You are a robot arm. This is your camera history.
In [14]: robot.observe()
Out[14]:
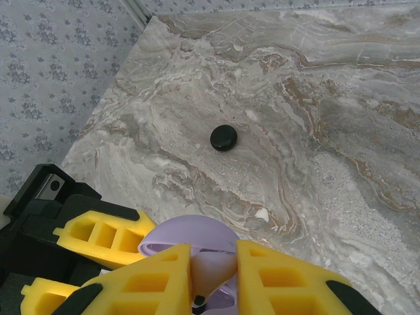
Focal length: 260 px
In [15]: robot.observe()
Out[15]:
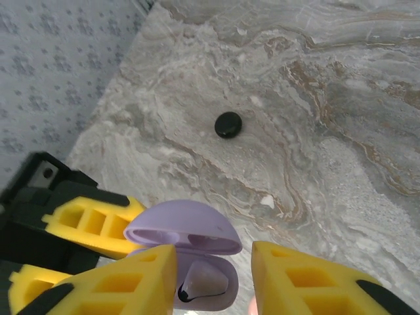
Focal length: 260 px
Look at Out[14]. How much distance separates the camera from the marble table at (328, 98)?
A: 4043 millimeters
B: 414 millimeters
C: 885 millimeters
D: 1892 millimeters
B
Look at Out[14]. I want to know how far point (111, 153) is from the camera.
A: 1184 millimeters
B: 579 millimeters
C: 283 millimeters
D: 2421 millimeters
B
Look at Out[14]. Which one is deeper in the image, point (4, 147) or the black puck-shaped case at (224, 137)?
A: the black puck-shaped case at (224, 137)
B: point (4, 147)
B
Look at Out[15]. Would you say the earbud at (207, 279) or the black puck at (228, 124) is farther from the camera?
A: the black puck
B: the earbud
A
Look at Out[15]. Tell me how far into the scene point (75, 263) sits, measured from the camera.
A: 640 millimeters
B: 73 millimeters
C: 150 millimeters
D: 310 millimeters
C
